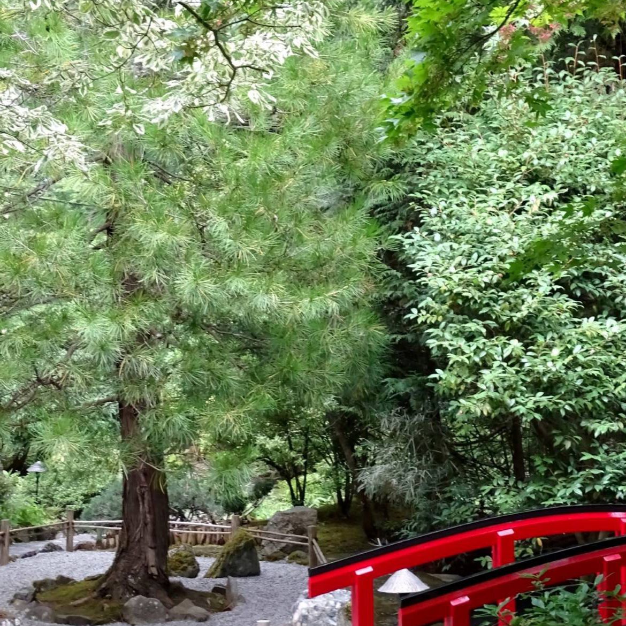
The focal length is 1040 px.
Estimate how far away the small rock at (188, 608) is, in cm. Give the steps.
Edge pixels: (167, 612), (209, 614)
Actual span ≈ 36.1 cm
Apparent span = sqrt((209 - 167)^2 + (614 - 612)^2) = 42 px
Distance from the camera = focal length * actual span / apparent span = 1040 * 36.1 / 42 = 893.9 cm
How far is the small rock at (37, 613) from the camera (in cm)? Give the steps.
Edge pixels: (23, 612), (55, 618)
Actual span ≈ 27.7 cm
Apparent span = sqrt((55 - 23)^2 + (618 - 612)^2) = 33 px
Distance from the camera = focal length * actual span / apparent span = 1040 * 27.7 / 33 = 873.0 cm
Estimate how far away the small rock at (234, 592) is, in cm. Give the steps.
Edge pixels: (227, 578), (238, 605)
Actual span ≈ 27.4 cm
Apparent span = sqrt((238 - 227)^2 + (605 - 578)^2) = 29 px
Distance from the camera = focal length * actual span / apparent span = 1040 * 27.4 / 29 = 982.6 cm
